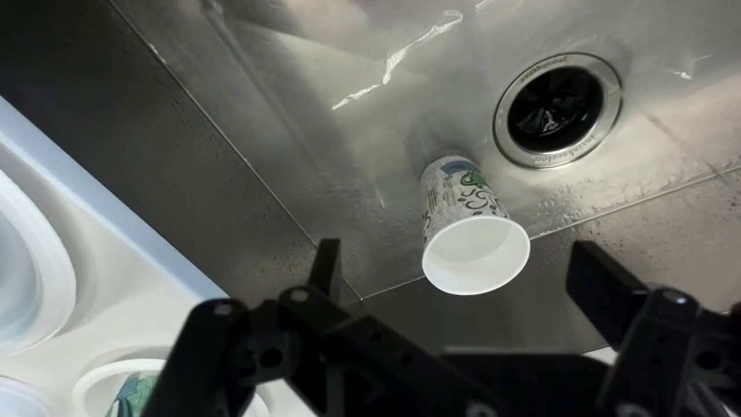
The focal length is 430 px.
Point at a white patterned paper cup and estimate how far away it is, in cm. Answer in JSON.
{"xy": [477, 241], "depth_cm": 35.4}
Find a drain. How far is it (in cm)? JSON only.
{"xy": [559, 103], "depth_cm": 39.3}
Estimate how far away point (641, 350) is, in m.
0.088
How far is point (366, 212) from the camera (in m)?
0.450
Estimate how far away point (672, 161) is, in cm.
42.3
